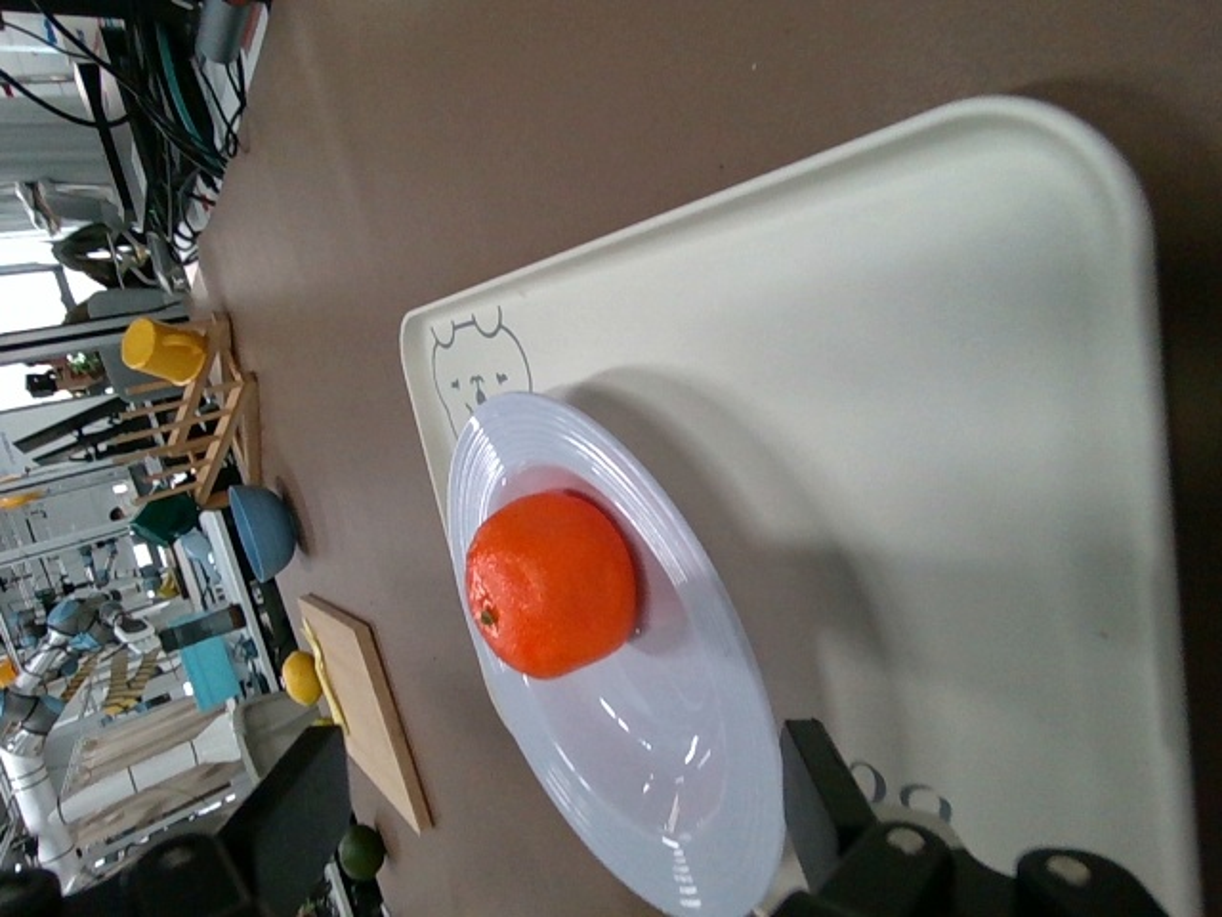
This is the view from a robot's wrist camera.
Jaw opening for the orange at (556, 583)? About 7 centimeters
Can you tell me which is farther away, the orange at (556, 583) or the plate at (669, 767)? The plate
